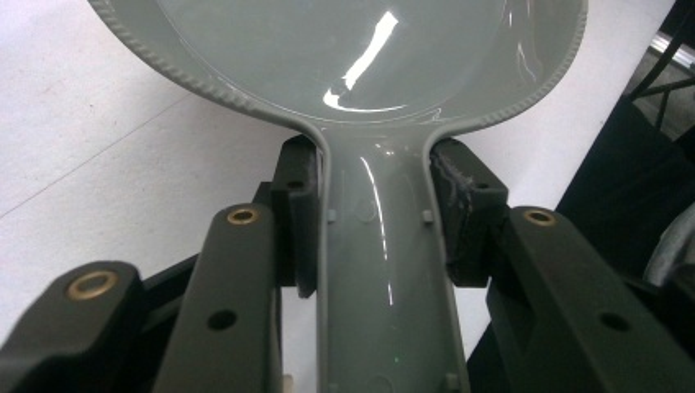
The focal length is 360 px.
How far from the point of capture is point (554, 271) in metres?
0.06

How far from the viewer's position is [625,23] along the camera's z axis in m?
0.29

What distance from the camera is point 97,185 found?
0.17 m

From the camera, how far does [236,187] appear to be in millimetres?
180

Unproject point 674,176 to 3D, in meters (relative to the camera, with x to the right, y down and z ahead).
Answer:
(0.272, -0.017, 0.294)

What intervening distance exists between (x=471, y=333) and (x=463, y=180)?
11.3cm

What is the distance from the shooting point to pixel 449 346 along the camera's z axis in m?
0.08

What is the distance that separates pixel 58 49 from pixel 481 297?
10.35 inches

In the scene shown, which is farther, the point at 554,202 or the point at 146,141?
the point at 554,202

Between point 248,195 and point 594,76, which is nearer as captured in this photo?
point 248,195

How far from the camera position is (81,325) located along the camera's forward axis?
0.05 metres

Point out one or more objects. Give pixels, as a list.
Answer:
- dustpan [353, 67]

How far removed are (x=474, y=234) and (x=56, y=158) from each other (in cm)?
19.4

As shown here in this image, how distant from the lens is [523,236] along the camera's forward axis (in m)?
0.07

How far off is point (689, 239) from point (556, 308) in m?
0.32

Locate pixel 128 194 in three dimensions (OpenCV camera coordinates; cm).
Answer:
(-10.5, -0.1, 17.0)

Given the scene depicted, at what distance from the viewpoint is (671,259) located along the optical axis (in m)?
0.27

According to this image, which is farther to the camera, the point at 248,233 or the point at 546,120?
the point at 546,120
